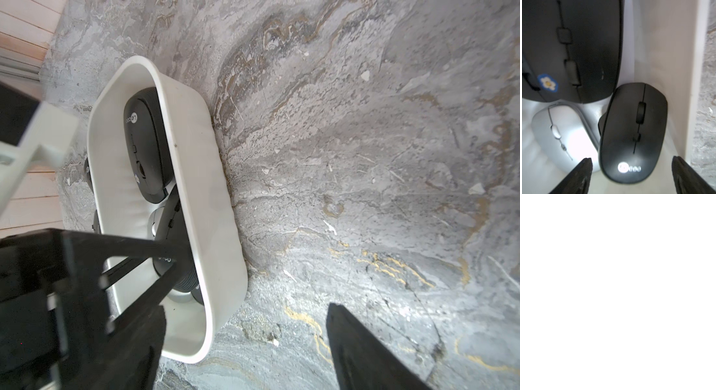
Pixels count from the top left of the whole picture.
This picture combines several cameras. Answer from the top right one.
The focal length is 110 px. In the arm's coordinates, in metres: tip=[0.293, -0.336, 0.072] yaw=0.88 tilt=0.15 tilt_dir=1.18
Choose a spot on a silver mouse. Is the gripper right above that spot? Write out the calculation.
Silver mouse: pixel (560, 134)
Going straight down, the gripper lands at: (631, 160)
Error right in the picture ~ -0.072 m
Error up in the picture ~ 0.007 m
Picture right, in the arm's axes = (cos(yaw), sin(yaw)) = (cos(0.88), sin(0.88)) = (0.637, 0.771)
Picture up, in the arm's axes = (-sin(yaw), cos(yaw)) = (-0.771, 0.637)
Move = error right * picture right + error up * picture up = -0.072 * (0.637, 0.771) + 0.007 * (-0.771, 0.637) = (-0.051, -0.051) m
New position = tip + move = (0.293, -0.336) + (-0.051, -0.051) = (0.242, -0.387) m
Length of the move = sqrt((-0.051)**2 + (-0.051)**2) = 0.072 m
Lined up (within 0.02 m)? 0.072 >= 0.02, so no
